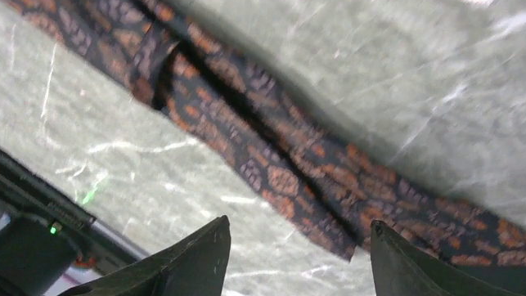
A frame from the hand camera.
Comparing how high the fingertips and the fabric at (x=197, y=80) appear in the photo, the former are lower.
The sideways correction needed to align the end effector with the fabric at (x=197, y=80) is 5 centimetres left.
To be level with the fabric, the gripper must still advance 6 centimetres.
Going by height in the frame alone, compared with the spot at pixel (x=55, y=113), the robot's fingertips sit lower.
